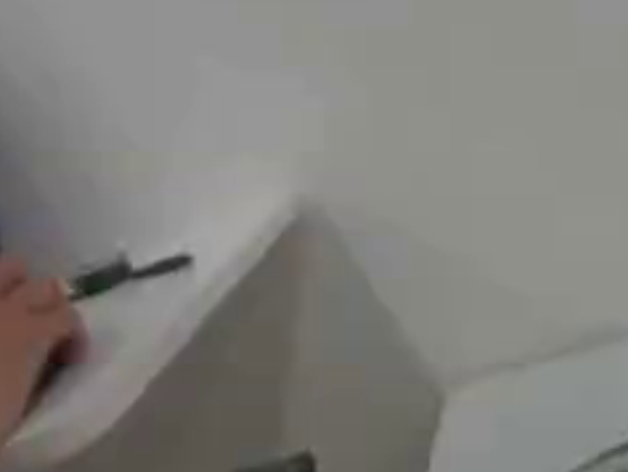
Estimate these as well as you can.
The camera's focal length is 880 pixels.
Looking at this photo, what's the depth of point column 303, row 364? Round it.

79 centimetres

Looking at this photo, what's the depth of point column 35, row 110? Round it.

79 centimetres

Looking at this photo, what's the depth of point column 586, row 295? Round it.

69 centimetres

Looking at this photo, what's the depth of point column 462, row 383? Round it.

75 centimetres

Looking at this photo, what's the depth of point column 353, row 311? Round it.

76 centimetres

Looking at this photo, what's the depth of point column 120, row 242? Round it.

81 centimetres

